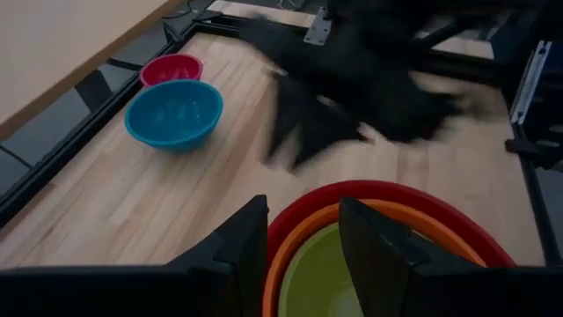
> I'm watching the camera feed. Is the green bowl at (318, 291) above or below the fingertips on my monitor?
below
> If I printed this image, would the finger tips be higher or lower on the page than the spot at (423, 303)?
higher
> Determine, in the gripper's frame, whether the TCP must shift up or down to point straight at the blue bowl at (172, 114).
down
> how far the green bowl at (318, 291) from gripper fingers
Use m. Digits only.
0.210
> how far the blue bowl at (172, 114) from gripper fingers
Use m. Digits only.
0.447
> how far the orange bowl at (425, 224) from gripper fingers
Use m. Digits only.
0.234
